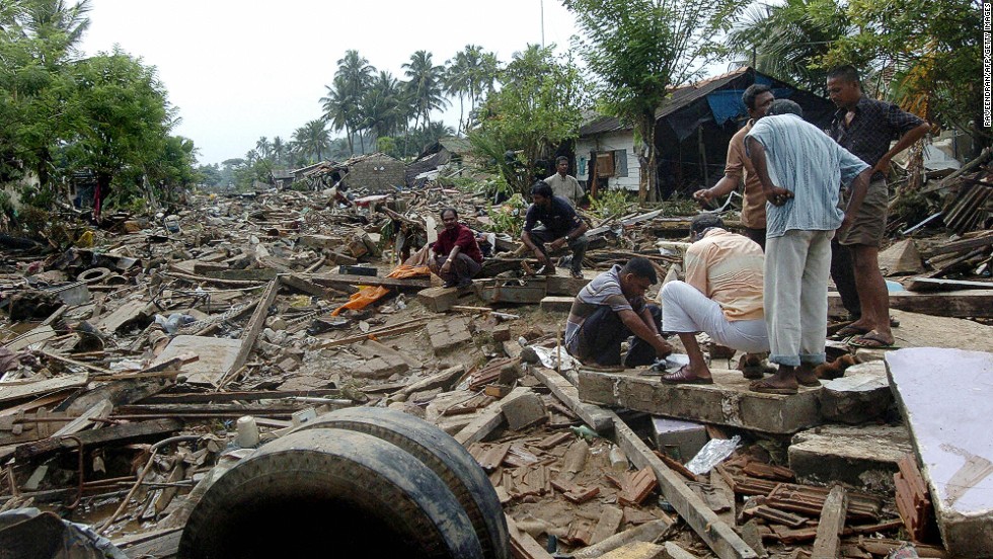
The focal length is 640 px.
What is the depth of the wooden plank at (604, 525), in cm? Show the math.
Edge pixels: (610, 505), (592, 545)
Actual size ≈ 24.9 cm
Size in the image = √((610 - 592)² + (545 - 505)²) = 44 px
Depth = focal length × actual size / size in the image = 640 × 24.9 / 44 = 362.2 cm
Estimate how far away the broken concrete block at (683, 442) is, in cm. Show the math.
Edge pixels: (653, 439), (709, 439)
Actual size ≈ 36.3 cm
Size in the image = 709 - 653 = 56 px
Depth = focal length × actual size / size in the image = 640 × 36.3 / 56 = 414.9 cm
